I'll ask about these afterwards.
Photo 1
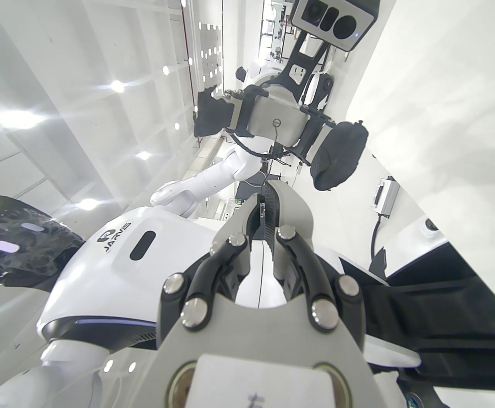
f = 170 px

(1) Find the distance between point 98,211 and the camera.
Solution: In camera coordinates, point 98,211 has a depth of 4.19 m.
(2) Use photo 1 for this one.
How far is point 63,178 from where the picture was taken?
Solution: From where the picture was taken, point 63,178 is about 3.46 m away.
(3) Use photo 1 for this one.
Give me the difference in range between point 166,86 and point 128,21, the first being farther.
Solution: The extra depth of point 166,86 over point 128,21 is 1.31 m.
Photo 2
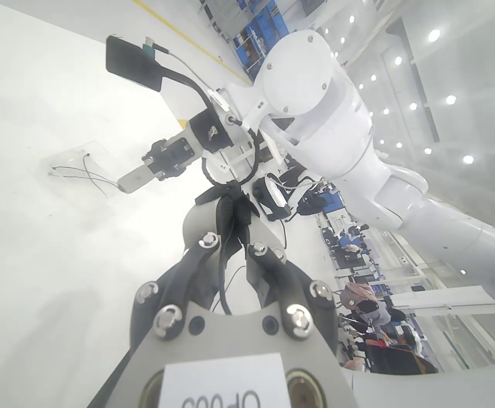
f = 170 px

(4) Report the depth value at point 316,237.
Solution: From where the picture was taken, point 316,237 is about 4.83 m away.
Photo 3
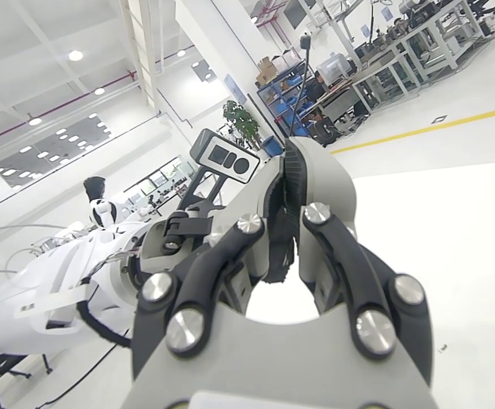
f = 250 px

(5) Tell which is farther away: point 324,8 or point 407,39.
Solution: Of point 324,8 and point 407,39, the one farther from the camera is point 324,8.
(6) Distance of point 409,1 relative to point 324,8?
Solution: A straight line from point 324,8 to point 409,1 would be 1.40 m long.
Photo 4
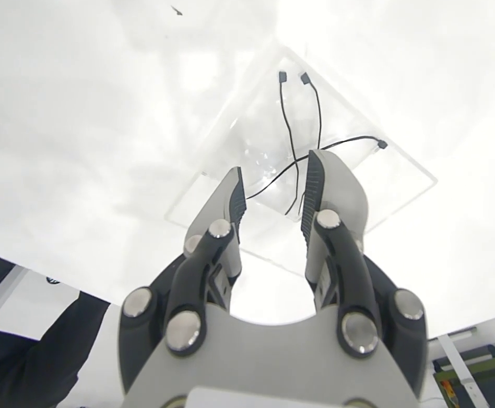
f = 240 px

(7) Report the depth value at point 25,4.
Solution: Seen from the camera, point 25,4 lies at a depth of 0.10 m.
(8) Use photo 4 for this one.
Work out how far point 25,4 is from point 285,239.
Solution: Straight-line distance, point 25,4 to point 285,239: 0.20 m.
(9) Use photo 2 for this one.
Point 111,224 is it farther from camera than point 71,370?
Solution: Yes
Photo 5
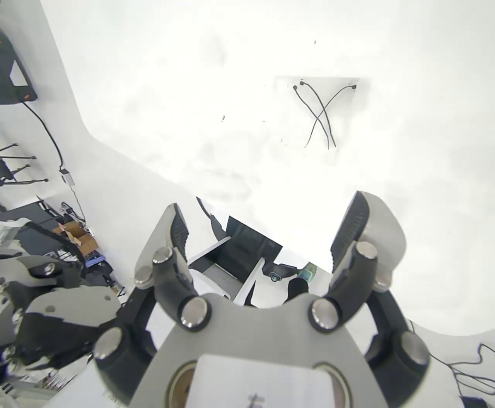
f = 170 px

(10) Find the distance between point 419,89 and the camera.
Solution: The range from the camera to point 419,89 is 0.18 m.
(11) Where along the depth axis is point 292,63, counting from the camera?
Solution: Point 292,63 has a depth from the camera of 0.22 m.
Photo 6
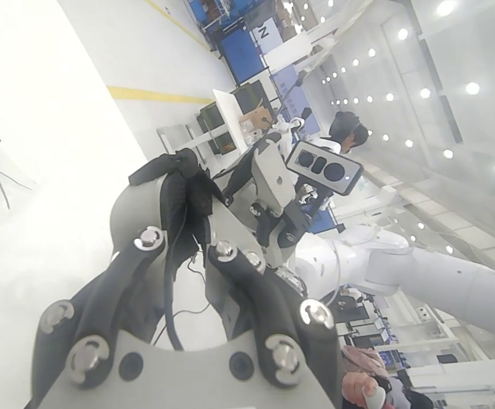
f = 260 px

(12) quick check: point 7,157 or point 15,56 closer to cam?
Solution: Between point 7,157 and point 15,56, the one closer to the camera is point 7,157.
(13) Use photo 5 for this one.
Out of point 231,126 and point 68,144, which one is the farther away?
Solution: Between point 68,144 and point 231,126, the one that lies farther from the camera is point 68,144.
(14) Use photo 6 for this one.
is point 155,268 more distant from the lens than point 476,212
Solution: No
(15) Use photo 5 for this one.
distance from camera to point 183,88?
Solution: Point 183,88 has a depth from the camera of 0.30 m.
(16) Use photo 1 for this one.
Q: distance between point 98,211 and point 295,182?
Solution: The distance separating point 98,211 and point 295,182 is roughly 4.79 m.
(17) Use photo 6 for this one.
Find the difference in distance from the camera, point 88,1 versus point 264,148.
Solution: The front-to-back separation from point 264,148 back to point 88,1 is 1.58 m.
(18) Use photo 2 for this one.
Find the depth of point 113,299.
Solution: The distance from the camera to point 113,299 is 0.28 m.
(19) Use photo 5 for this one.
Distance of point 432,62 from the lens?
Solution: The camera is separated from point 432,62 by 0.17 m.
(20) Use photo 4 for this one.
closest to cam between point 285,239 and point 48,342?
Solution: Weighing point 285,239 against point 48,342 for camera distance, the nearer is point 285,239.
